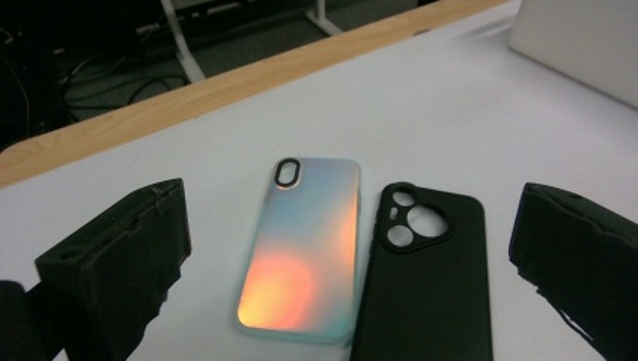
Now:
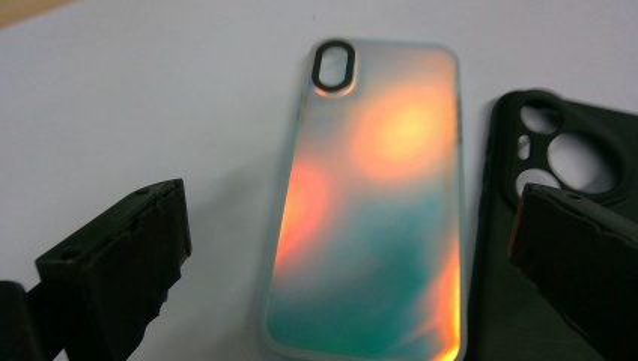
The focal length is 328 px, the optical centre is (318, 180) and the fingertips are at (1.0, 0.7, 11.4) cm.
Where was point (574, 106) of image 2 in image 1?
[422, 190]
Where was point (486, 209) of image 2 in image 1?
[372, 250]
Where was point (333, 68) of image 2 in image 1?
[287, 173]
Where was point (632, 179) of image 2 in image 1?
[455, 229]
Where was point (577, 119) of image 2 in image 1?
[424, 197]
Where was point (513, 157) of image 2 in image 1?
[387, 219]
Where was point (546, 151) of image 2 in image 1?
[406, 215]
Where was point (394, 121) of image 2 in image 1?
[321, 202]
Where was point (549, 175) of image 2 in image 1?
[407, 228]
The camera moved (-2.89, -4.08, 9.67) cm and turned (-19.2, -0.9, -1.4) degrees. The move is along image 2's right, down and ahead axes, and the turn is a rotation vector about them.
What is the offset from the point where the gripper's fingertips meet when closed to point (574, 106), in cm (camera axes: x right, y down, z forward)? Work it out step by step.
Same point in image 1: (422, 190)
Lens distortion: small
Without the rotation = (422, 190) rotated by (19.2, 0.9, 1.4) degrees = (434, 79)
Parallax in x = 434 − 574 = -140 px
Pixels from centre = 434 − 318 = 116 px
Depth = (focal length × move right − pixels from centre × move ahead) / parallax = (328 × (-2.89) − 116 × 9.67) / (-140) = (-947.92 − 1121.72) / (-140) = -2069.64 / (-140) = 14.8 cm
Right of the camera ≈ 11.7 cm
Down from the camera ≈ -3.4 cm
From the fingertips = (right, down, depth) − fingertips = (11.7, -3.4, 14.8) − (1.0, 0.7, 11.4) = (10.7, -4.1, 3.4) cm
Between the fingers? no
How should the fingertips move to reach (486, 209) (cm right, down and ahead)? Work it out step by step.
Same point in image 1: (372, 250)
Lens distortion: small
Without the rotation = (372, 250) rotated by (19.2, 0.9, 1.4) degrees = (376, 140)
Parallax in x = 376 − 486 = -110 px
Pixels from centre = 376 − 318 = 58 px
Depth = (focal length × move right − pixels from centre × move ahead) / parallax = (328 × (-2.89) − 58 × 9.67) / (-110) = (-947.92 − 560.86) / (-110) = -1508.78 / (-110) = 13.7 cm
Right of the camera = (x − centre x) × depth / focal length = (486 − 318) × 13.7 / 328 = 7.0 cm
Down from the camera = (y − centre y) × depth / focal length = (209 − 180) × 13.7 / 328 = 1.2 cm
From the fingertips = (right, down, depth) − fingertips = (7.0, 1.2, 13.7) − (1.0, 0.7, 11.4) = (6.0, 0.5, 2.3) cm
Between the fingers? no
